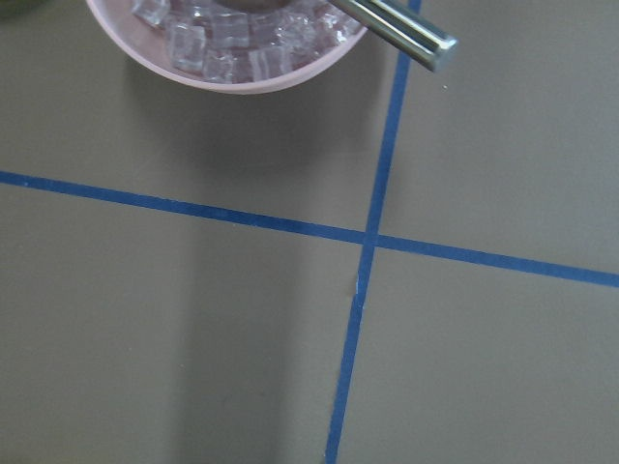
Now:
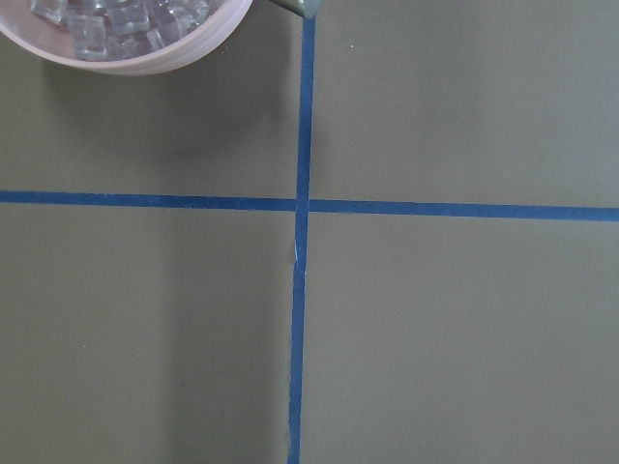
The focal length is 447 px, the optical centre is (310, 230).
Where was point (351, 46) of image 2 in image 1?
[443, 87]
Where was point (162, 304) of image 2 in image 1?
[214, 318]
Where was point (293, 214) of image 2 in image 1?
[360, 246]
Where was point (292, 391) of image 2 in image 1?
[333, 423]
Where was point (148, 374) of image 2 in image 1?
[191, 385]
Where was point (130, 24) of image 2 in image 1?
[230, 38]
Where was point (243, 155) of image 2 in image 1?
[317, 180]
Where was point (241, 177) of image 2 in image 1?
[312, 202]
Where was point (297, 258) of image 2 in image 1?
[357, 291]
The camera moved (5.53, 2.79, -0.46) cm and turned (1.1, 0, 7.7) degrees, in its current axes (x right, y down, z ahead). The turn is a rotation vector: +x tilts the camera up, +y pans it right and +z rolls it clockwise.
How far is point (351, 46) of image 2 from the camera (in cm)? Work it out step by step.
Match in image 1: (443, 87)
Lens distortion: small
With the camera's turn undone = (443, 87) rotated by (-1.1, 0, -7.7) degrees = (423, 80)
Parallax in x = 423 − 351 = 72 px
Pixels from centre = 423 − 310 = 113 px
Depth = (focal length × move right − pixels from centre × move ahead) / parallax = (447 × 5.53 − 113 × (-0.46)) / 72 = (2471.91 − (-51.98)) / 72 = 2523.89 / 72 = 35.1 cm
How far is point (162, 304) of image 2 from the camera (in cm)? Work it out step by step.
Match in image 1: (214, 318)
Lens distortion: small
With the camera's turn undone = (214, 318) rotated by (-1.1, 0, -7.7) degrees = (227, 339)
Parallax in x = 227 − 162 = 65 px
Pixels from centre = 227 − 310 = -83 px
Depth = (focal length × move right − pixels from centre × move ahead) / parallax = (447 × 5.53 − (-83) × (-0.46)) / 65 = (2471.91 − 38.18) / 65 = 2433.73 / 65 = 37.4 cm
